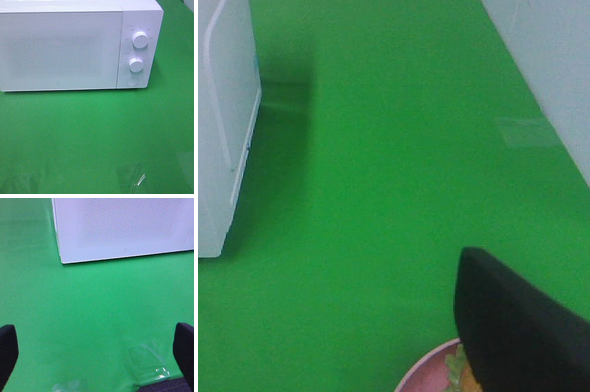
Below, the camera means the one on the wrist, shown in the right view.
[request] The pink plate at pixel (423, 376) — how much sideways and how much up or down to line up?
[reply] Right 8 cm, then down 21 cm.
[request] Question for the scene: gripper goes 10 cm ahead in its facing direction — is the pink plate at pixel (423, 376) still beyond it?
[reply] Yes.
